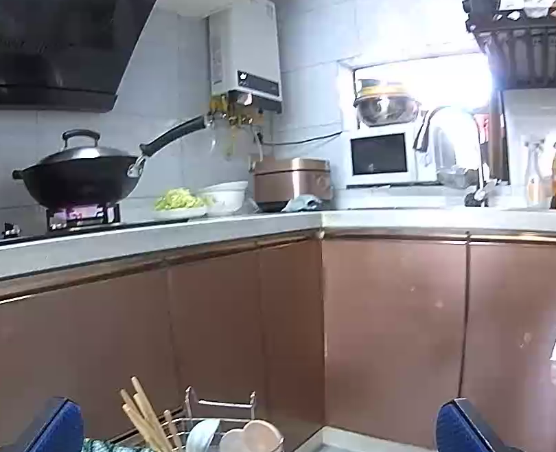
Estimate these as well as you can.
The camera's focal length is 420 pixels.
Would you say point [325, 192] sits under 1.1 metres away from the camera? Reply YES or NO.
NO
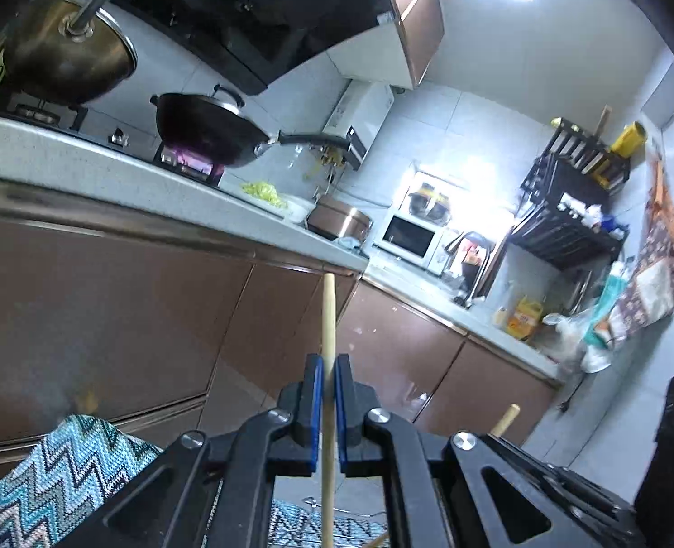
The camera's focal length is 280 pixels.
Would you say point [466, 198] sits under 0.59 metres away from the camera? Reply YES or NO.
NO
